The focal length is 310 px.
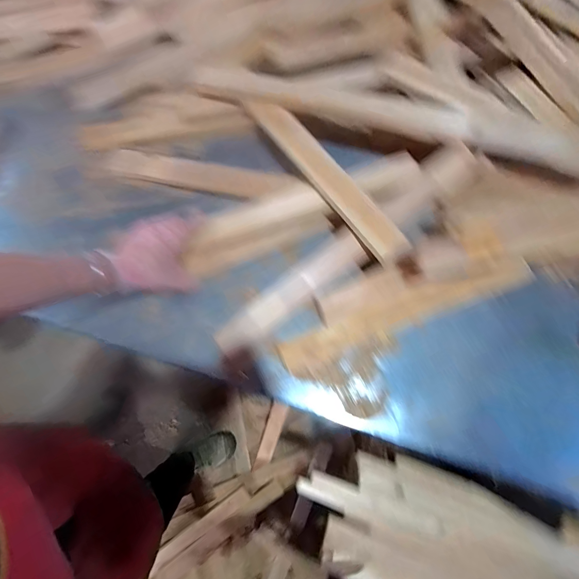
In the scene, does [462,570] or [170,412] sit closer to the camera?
[462,570]

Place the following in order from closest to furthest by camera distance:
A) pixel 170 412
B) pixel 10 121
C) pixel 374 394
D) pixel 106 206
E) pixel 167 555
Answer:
pixel 374 394, pixel 106 206, pixel 10 121, pixel 167 555, pixel 170 412

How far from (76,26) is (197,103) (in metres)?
0.404

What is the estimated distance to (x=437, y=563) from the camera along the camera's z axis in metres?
0.531

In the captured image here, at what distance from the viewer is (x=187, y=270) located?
1.738ft

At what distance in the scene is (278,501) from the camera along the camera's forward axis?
1.060 metres

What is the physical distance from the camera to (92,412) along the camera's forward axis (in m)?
1.155

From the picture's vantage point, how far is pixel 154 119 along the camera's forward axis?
2.143 ft

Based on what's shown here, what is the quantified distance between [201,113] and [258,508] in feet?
3.903

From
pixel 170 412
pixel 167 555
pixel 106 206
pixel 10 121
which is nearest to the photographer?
pixel 106 206

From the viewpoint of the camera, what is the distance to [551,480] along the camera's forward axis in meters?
0.466

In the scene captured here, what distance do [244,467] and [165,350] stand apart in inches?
30.74

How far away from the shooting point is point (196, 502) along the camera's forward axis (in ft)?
3.546

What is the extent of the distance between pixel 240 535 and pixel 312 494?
691 mm

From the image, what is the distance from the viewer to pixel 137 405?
4.001ft

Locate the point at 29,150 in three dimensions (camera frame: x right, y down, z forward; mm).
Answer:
(-543, -289, 661)

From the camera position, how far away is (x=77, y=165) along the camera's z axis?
25.68 inches

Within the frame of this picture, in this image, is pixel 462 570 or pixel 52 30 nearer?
pixel 462 570

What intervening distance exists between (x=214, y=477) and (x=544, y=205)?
1226mm

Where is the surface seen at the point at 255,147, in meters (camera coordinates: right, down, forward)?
(-0.070, -0.295, 0.648)

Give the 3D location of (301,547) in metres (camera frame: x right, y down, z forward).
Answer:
(0.042, 0.907, 1.065)

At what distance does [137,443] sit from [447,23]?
1596mm

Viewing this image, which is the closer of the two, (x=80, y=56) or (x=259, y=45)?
(x=259, y=45)
